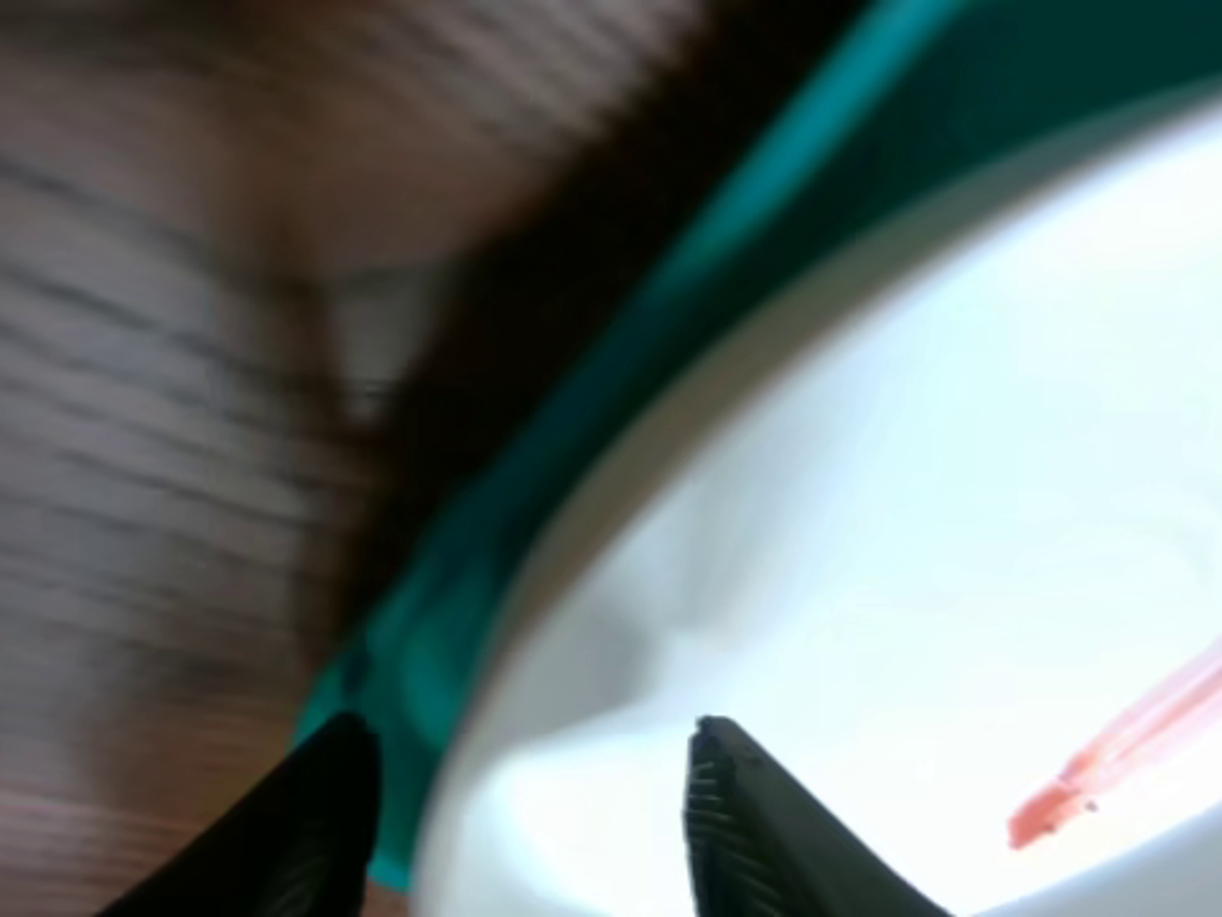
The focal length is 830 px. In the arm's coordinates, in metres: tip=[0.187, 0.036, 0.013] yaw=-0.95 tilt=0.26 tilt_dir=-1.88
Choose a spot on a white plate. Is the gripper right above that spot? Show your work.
White plate: at (938, 510)
Where the gripper would land: (507, 639)
Offset right in the picture ~ 0.057 m
Offset up in the picture ~ 0.014 m
Picture right, in the arm's axes = (cos(yaw), sin(yaw)) = (cos(-0.95), sin(-0.95)) = (0.582, -0.813)
Picture up, in the arm's axes = (-sin(yaw), cos(yaw)) = (0.813, 0.582)
Move = offset right * picture right + offset up * picture up = 0.057 * (0.582, -0.813) + 0.014 * (0.813, 0.582) = (0.045, -0.038) m
New position = tip + move = (0.187, 0.036) + (0.045, -0.038) = (0.232, -0.002) m
Distance to move = sqrt(0.045**2 + (-0.038)**2) = 0.059 m
Lined up (within 0.02 m)? 0.059 >= 0.02, so no
